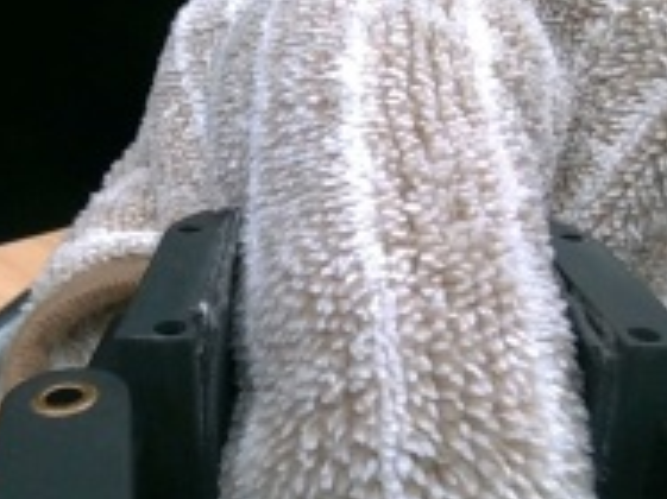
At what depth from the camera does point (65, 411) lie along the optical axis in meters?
0.069

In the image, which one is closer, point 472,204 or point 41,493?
point 41,493

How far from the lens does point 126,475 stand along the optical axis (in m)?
0.061

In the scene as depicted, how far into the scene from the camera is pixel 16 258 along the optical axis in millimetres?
491

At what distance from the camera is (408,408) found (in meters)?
0.074

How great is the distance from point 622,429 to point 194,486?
42 millimetres

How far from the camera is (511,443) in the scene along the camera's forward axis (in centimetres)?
7.4

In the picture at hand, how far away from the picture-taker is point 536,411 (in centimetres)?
7.6

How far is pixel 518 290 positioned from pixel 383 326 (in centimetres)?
1.5

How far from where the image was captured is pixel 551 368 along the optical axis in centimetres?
7.8

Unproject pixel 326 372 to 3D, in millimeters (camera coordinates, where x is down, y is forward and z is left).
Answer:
(12, 76, 1)

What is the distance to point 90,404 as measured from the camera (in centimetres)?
7.0

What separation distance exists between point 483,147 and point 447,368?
27 mm

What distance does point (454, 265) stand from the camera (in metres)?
0.080

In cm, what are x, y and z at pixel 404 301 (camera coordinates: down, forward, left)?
(0.5, 7.8, -0.7)

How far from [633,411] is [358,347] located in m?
0.027

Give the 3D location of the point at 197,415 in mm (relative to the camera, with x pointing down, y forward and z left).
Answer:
(16, 74, 13)
